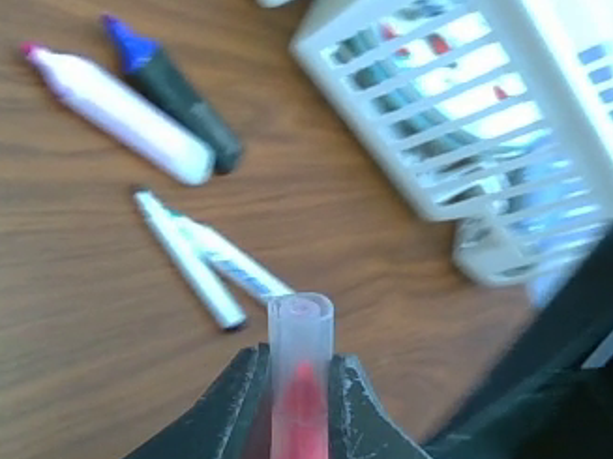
**Question:** Work out how far point <29, 201> is from the camera's viewpoint.
**Answer:** 305 mm

**Question:** Along the viewing direction, how far away is point <64, 392>?
**Answer:** 289 mm

**Question:** How far apart are point <30, 433> and point <29, 201> in real space, point to point?
**Answer:** 94 mm

**Question:** Out of point <353, 208> and point <30, 433>, which one is the farther away?
**Answer:** point <353, 208>

**Question:** Where along the depth axis is point <561, 53>, counting from the camera?
**Answer:** 401 mm

